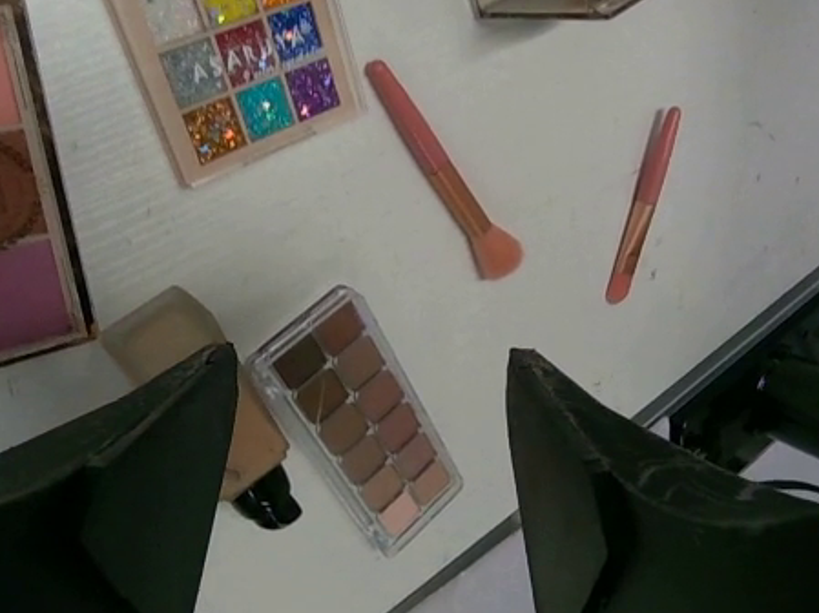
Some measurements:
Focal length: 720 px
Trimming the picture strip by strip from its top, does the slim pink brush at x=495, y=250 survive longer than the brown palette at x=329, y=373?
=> No
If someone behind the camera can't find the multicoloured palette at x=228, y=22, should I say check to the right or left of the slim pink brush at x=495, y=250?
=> Left
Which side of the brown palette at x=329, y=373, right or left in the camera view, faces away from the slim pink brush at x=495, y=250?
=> Left
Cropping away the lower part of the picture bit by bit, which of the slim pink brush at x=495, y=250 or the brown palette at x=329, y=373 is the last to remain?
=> The slim pink brush
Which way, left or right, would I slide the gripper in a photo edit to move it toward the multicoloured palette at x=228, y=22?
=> Left
